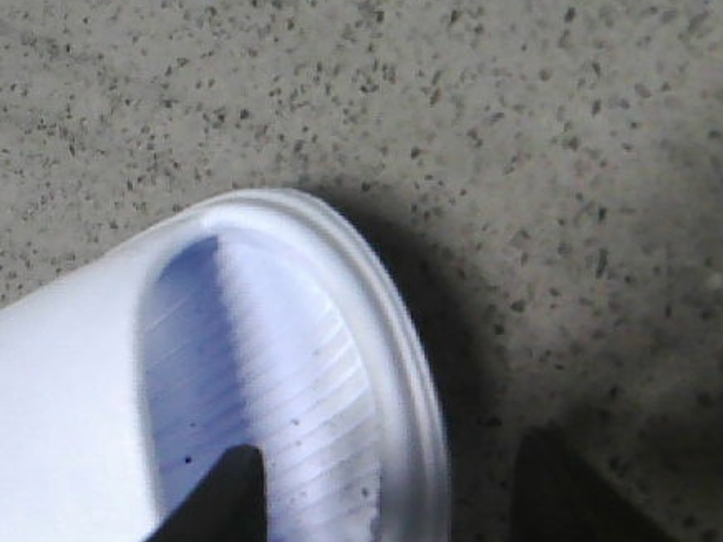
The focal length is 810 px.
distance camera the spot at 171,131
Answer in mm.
Around 222 mm.

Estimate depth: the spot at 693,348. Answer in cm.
Looks like 12.8 cm.

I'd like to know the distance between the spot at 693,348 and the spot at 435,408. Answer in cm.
I'd say 4.2 cm.

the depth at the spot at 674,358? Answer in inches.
5.1 in, roughly.

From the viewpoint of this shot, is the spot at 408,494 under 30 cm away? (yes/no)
yes

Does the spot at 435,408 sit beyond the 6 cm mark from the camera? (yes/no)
yes

